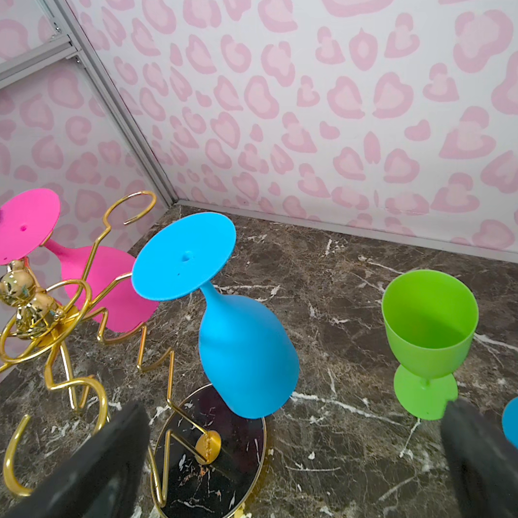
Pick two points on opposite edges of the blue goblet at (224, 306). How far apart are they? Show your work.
True span ≈ 17.6 cm
Edge pixels: (162, 229), (292, 392)
Span in pixels = √((292 − 162)² + (392 − 229)²) = 208 px
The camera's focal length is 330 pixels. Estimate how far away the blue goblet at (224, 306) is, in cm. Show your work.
Depth = focal length × true span ÷ span in pixels = 330 × 17.6 ÷ 208 = 27.9 cm
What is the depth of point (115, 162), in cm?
80.2
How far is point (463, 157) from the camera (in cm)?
47.4
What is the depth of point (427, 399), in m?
0.401
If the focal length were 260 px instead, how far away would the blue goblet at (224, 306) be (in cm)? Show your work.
Depth = focal length × true span ÷ span in pixels = 260 × 17.6 ÷ 208 = 22.0 cm
